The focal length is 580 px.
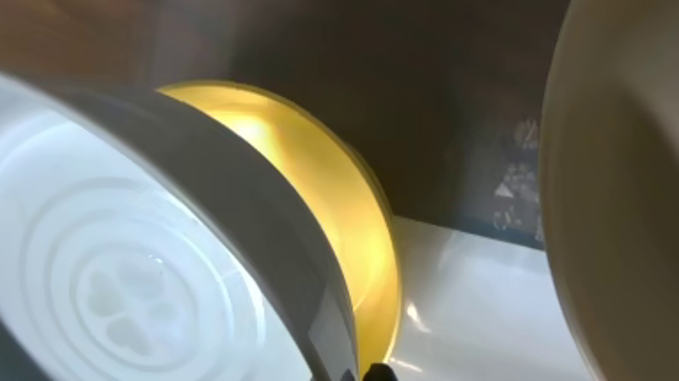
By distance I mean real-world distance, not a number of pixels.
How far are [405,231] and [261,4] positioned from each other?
101 mm

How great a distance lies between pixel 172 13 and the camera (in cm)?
23.2

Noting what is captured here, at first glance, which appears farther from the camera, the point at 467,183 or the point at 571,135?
the point at 467,183

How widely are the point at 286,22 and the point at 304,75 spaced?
0.82 inches

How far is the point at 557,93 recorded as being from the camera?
0.11m

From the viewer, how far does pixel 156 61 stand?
0.24 m

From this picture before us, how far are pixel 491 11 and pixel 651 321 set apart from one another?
0.11 m

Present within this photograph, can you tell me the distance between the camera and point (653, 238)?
0.487 ft

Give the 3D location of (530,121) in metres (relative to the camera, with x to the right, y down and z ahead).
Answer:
(0.065, -0.023, 0.194)

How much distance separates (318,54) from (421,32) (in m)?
0.04

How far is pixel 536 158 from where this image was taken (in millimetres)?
196

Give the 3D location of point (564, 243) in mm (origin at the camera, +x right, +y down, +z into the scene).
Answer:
(45, 11, 115)

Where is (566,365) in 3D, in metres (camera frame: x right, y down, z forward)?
(0.082, 0.063, 0.204)

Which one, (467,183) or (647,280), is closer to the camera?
(647,280)

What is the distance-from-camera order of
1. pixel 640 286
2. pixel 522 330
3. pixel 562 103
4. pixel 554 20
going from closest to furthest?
pixel 562 103 → pixel 640 286 → pixel 554 20 → pixel 522 330

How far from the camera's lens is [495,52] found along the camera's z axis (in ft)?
0.64

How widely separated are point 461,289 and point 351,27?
0.341ft

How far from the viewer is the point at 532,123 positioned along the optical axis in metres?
0.19

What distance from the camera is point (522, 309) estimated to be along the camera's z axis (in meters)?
0.21

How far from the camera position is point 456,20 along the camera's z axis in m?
0.20

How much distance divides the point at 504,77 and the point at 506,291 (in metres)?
0.08

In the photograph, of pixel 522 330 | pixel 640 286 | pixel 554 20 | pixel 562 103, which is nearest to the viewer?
pixel 562 103

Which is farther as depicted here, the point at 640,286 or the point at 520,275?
the point at 520,275
